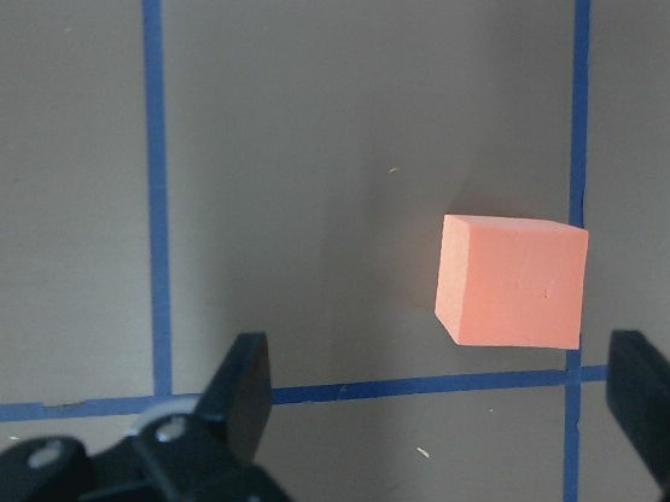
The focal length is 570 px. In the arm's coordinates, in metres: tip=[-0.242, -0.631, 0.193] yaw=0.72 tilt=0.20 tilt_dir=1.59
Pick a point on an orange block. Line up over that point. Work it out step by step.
Orange block: pixel (511, 279)
Where the gripper would land: (385, 262)
Error right in the image ~ 0.055 m
Error up in the image ~ -0.001 m
Image right, in the arm's axes = (cos(yaw), sin(yaw)) = (cos(0.72), sin(0.72)) = (0.752, 0.659)
Image up, in the arm's axes = (-sin(yaw), cos(yaw)) = (-0.659, 0.752)
Move = error right * image right + error up * image up = 0.055 * (0.752, 0.659) + (-0.001) * (-0.659, 0.752) = (0.042, 0.035) m
Goal = tip + move = (-0.242, -0.631) + (0.042, 0.035) = (-0.200, -0.596) m
Length of the move = sqrt(0.042**2 + 0.035**2) = 0.055 m
Lined up to begin with (within 0.02 m)? 0.055 >= 0.02, so no
